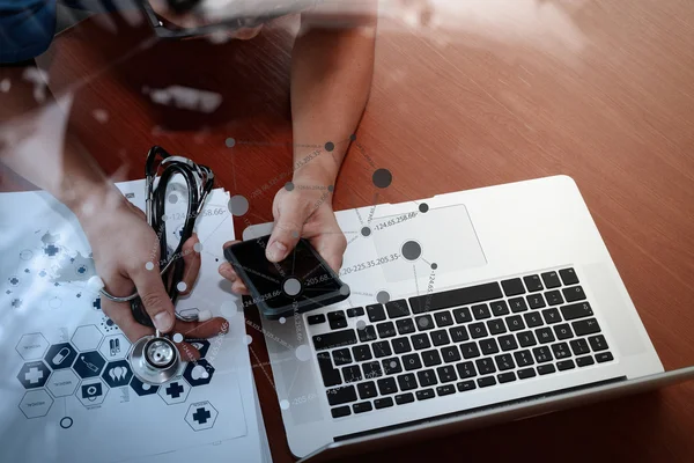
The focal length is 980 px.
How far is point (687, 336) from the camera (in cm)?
100.1
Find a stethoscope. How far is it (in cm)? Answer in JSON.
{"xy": [157, 345], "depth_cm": 91.5}
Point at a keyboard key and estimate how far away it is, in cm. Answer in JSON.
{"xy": [455, 298], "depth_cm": 96.9}
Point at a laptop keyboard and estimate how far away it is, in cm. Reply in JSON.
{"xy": [457, 340], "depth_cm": 94.9}
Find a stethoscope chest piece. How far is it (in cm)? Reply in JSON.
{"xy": [154, 360], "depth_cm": 91.0}
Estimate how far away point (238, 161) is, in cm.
101.7
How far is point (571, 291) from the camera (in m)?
0.993
